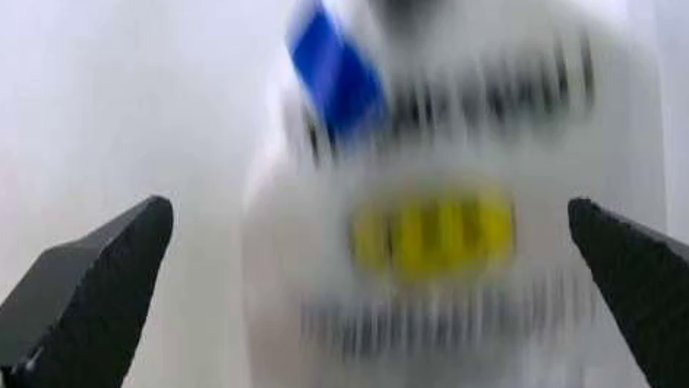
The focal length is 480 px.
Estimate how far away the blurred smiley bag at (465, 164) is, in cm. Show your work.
Physical span: about 32.0 cm
Opposite edges: (271, 121), (662, 208)
Span in the image = sqrt((662 - 271)^2 + (208 - 121)^2) = 401 px
Depth = focal length * physical span / span in the image = 480 * 32.0 / 401 = 38.3 cm
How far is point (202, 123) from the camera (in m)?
0.521
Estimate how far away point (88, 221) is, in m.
0.613
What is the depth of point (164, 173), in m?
0.552
